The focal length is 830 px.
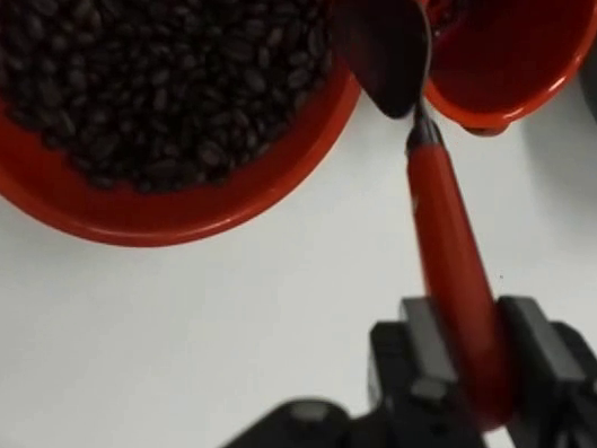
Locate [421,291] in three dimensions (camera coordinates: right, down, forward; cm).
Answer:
(7.2, 4.0, 47.9)

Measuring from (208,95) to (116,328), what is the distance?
134 mm

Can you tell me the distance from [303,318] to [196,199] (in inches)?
5.25

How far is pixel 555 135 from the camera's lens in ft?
1.537

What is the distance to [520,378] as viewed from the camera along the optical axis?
142 millimetres

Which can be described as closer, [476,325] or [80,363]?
[476,325]

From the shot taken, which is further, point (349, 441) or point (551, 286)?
point (551, 286)

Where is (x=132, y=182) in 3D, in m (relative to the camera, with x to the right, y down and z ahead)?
(-0.068, -0.017, 0.342)

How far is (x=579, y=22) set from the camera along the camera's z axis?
339mm

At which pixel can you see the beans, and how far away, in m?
(155, 23), 0.337 m

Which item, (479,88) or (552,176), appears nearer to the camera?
(479,88)

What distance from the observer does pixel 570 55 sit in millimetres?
340

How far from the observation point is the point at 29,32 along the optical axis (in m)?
0.303

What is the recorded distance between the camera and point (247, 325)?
0.438m

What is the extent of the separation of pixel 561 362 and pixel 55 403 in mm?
324

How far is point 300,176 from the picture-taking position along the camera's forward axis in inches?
13.48

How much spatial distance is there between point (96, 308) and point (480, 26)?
22.0 cm

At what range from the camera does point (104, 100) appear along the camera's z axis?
0.333 meters
